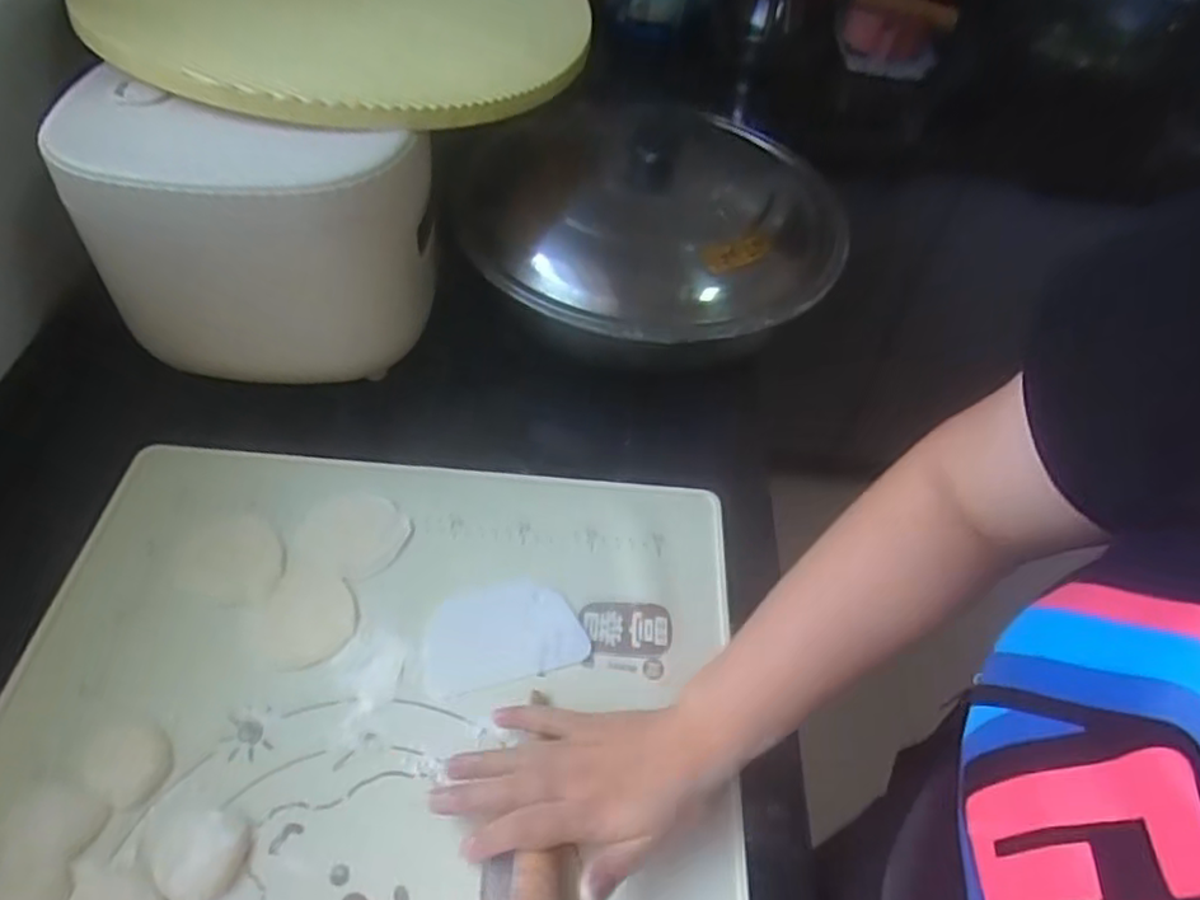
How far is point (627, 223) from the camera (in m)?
0.62
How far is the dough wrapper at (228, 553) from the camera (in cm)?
53.3
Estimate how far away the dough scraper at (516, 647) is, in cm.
51.9
